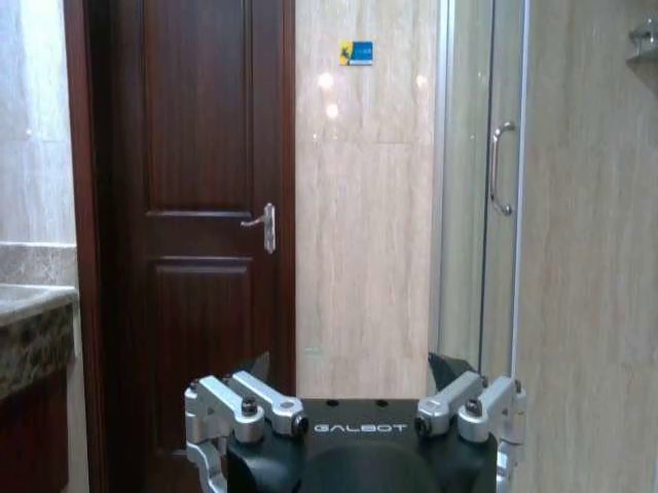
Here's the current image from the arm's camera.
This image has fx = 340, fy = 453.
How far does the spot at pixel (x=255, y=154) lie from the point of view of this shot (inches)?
52.7 inches
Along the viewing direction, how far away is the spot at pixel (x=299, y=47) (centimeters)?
122.4 centimeters
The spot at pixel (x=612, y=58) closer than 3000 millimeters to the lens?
yes
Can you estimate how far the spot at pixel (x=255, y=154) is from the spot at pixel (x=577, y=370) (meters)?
1.421 meters
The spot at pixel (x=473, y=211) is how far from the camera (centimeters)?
118.9 centimeters
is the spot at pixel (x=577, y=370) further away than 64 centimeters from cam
yes
